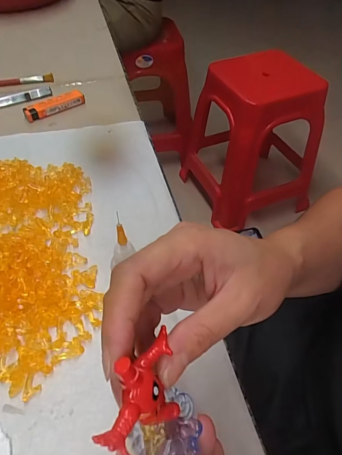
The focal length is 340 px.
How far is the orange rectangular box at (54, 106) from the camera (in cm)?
45.5
